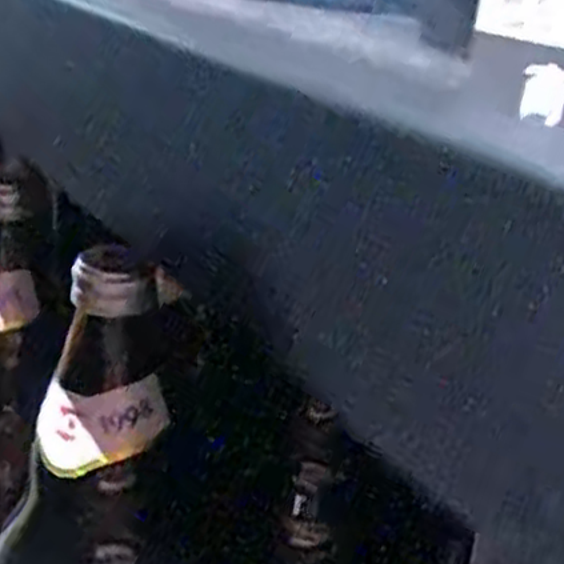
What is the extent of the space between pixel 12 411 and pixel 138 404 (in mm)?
118

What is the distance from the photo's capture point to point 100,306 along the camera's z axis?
300mm

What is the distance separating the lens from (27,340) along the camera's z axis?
39.5 centimetres

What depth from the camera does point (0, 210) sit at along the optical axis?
1.237 feet

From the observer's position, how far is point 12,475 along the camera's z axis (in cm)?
41.6

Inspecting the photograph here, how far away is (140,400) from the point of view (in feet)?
1.026

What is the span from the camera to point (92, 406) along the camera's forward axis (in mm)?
312

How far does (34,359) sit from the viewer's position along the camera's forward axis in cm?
39.6

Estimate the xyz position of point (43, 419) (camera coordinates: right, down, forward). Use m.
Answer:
(-0.082, 0.047, 0.316)

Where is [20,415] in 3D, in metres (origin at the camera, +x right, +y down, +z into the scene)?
(-0.115, 0.059, 0.407)

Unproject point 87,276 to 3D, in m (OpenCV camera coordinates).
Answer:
(-0.064, -0.002, 0.300)

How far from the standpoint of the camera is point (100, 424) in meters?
0.310

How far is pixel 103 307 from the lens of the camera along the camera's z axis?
299mm
